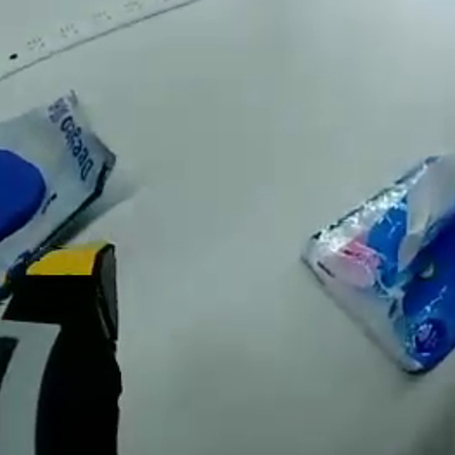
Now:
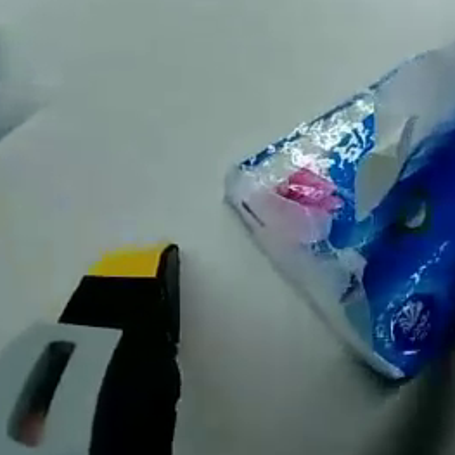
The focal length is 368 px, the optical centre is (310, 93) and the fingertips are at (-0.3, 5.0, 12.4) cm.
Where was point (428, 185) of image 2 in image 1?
[436, 251]
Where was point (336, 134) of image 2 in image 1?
[378, 213]
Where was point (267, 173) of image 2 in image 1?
[332, 240]
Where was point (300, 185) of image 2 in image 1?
[356, 248]
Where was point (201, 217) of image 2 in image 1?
[284, 272]
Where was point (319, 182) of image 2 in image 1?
[368, 247]
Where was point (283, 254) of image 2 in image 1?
[346, 295]
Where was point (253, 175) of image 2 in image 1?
[324, 241]
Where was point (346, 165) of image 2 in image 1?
[386, 236]
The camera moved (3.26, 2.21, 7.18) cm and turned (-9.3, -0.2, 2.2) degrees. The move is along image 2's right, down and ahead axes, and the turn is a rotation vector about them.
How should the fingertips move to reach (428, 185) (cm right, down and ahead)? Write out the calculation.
In image 1: (436, 251)
Lens distortion: too large to triangulate
Depth by eye ≈ 13.6 cm
Right of the camera ≈ 4.6 cm
Down from the camera ≈ 3.6 cm
Offset = (right, down, depth) - fingertips = (4.6, 3.6, 13.6) - (-0.3, 5.0, 12.4) = (4.9, -1.4, 1.2) cm
Between the fingers? maybe
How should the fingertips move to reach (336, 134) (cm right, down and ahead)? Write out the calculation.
In image 1: (378, 213)
Lens distortion: too large to triangulate
Depth by eye ≈ 16.3 cm
Right of the camera = (x - centre x) · depth / focal length = (336 - 310) · 16.3 / 368 = 1.2 cm
Down from the camera = (y - centre y) · depth / focal length = (134 - 93) · 16.3 / 368 = 1.8 cm
Offset = (right, down, depth) - fingertips = (1.2, 1.8, 16.3) - (-0.3, 5.0, 12.4) = (1.5, -3.2, 3.9) cm
Between the fingers? no
